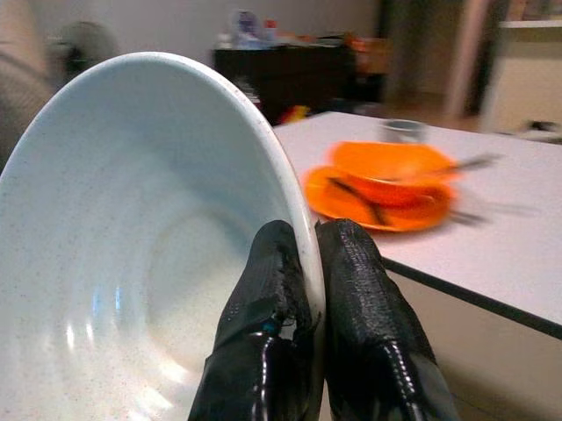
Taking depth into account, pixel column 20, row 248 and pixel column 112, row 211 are 3.9 cm apart.
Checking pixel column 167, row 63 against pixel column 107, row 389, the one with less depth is pixel column 167, row 63.
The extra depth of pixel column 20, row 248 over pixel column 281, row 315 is 8.5 cm.
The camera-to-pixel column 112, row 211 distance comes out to 14.5 cm.
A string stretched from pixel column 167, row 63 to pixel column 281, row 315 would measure 7.3 cm.
